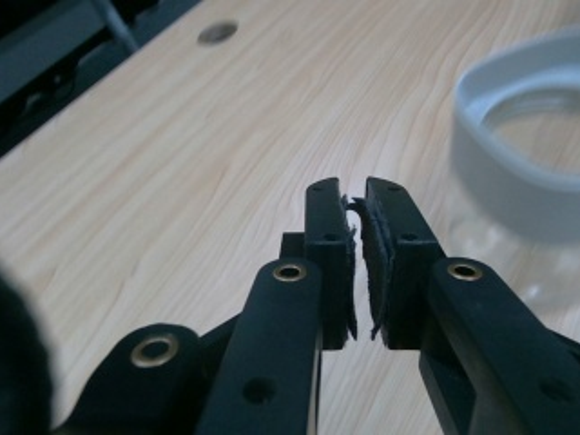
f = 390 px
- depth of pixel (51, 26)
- 158.8cm
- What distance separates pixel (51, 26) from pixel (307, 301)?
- 192.6cm
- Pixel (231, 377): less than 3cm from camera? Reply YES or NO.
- NO
